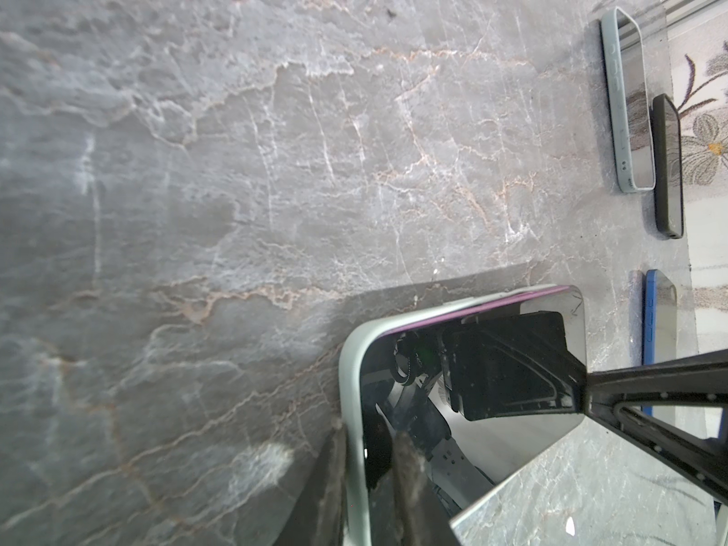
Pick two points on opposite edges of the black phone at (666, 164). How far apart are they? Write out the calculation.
Real size ~ 15.4 cm
Opposite edges: (664, 94), (670, 236)
Size in pixels = sqrt((670 - 664)**2 + (236 - 94)**2) = 142 px
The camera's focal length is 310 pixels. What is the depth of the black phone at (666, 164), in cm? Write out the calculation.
Depth = focal length * real size / size in pixels = 310 * 15.4 / 142 = 33.6 cm
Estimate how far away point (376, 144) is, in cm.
11.6
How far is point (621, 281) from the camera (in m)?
0.26
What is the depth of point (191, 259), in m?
0.08
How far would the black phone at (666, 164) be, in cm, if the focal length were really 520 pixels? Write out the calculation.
Depth = focal length * real size / size in pixels = 520 * 15.4 / 142 = 56.4 cm
